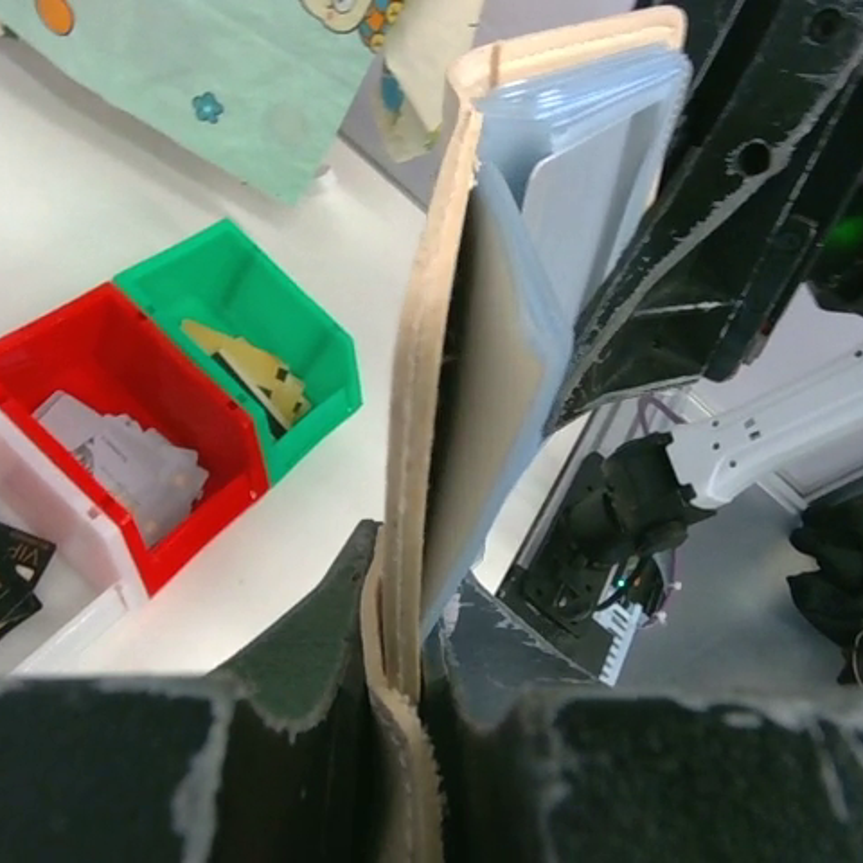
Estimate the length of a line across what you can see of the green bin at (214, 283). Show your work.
Real size ≈ 18.1 cm
Edge pixels: (181, 244), (328, 432)
Apparent size = √((328 − 181)² + (432 − 244)²) = 239 px
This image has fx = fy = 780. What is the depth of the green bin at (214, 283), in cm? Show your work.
Distance from the camera = focal length × real size / apparent size = 780 × 18.1 / 239 = 59.1 cm
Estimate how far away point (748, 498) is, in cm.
88.8
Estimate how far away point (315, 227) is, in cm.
77.5
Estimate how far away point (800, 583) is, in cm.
83.7
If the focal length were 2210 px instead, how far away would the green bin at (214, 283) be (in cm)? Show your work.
Distance from the camera = focal length × real size / apparent size = 2210 × 18.1 / 239 = 167.4 cm
